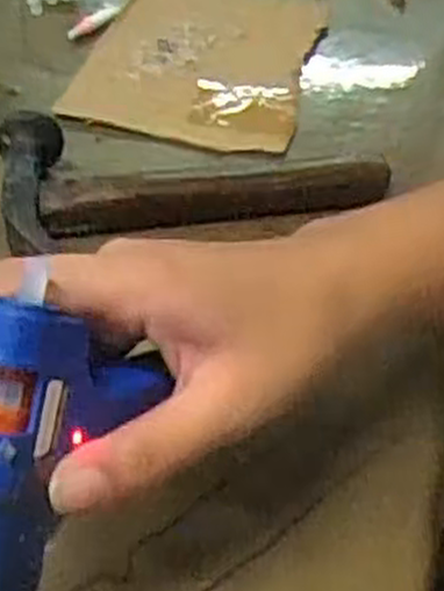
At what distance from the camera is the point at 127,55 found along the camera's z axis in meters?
0.541

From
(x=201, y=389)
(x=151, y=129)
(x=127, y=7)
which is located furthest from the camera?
(x=127, y=7)

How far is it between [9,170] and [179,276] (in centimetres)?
19.8

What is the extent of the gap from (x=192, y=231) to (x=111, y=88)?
11.7cm

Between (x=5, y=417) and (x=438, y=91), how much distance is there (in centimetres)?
40.2

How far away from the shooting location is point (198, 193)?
43.5cm

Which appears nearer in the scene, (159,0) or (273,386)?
(273,386)

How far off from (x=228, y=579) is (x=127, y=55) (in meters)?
0.338

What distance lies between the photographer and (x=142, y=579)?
0.301 meters

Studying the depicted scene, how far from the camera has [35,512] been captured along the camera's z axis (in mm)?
236

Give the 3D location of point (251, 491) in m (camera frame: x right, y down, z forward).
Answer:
(0.011, 0.072, 0.331)

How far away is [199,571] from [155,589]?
0.017 m

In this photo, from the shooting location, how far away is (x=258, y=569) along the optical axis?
311 mm

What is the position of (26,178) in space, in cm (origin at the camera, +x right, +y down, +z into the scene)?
(-9.1, -5.4, 42.2)

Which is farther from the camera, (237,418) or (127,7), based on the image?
(127,7)

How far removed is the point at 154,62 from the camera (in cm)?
54.1

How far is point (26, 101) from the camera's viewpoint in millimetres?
524

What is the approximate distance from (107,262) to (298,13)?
1.295 feet

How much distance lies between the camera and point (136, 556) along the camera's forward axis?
0.306 metres

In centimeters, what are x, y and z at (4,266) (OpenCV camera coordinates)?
(-6.0, -0.8, 24.7)

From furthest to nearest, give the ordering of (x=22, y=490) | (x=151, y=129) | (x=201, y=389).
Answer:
(x=151, y=129) → (x=201, y=389) → (x=22, y=490)

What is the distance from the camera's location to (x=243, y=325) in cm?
26.7

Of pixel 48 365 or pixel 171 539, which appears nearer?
pixel 48 365
